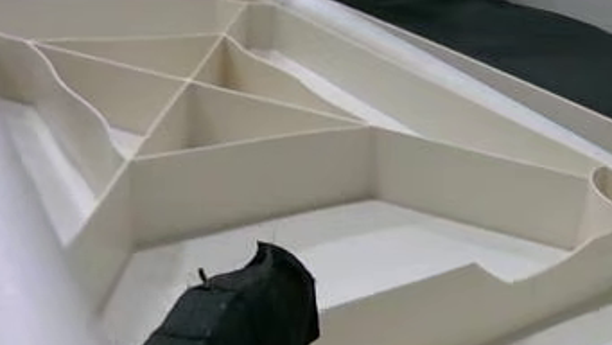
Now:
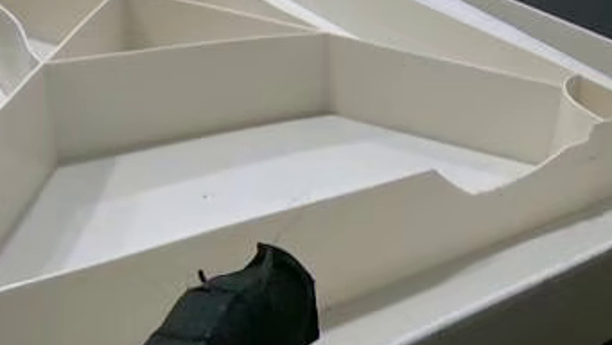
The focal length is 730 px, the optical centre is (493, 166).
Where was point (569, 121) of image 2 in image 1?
[596, 212]
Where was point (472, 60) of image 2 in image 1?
[505, 148]
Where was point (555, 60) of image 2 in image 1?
[581, 149]
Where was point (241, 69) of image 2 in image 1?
[297, 159]
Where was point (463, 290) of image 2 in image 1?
out of view
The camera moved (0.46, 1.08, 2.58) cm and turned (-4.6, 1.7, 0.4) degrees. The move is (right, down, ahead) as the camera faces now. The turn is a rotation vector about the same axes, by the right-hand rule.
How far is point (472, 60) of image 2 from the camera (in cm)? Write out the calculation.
In image 1: (505, 148)
Lens distortion: small
Corrected for the turn = (505, 148) rotated by (4.6, -1.7, -0.4) degrees = (483, 89)
Shift in y = 89 − 60 = 29 px
Pixels from centre = 89 − 166 = -77 px
Depth = (focal length × move down − pixels from centre × move ahead) ÷ shift = (730 × 1.08 − (-77) × 2.58) ÷ 29 = (788.4 − (-198.66)) ÷ 29 = 987.06 ÷ 29 = 34.0 cm
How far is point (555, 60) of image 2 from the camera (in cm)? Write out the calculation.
In image 1: (581, 149)
Lens distortion: small
Corrected for the turn = (581, 149) rotated by (4.6, -1.7, -0.4) degrees = (559, 90)
Shift in y = 90 − 60 = 30 px
Pixels from centre = 90 − 166 = -76 px
Depth = (focal length × move down − pixels from centre × move ahead) ÷ shift = (730 × 1.08 − (-76) × 2.58) ÷ 30 = (788.4 − (-196.08)) ÷ 30 = 984.48 ÷ 30 = 32.8 cm
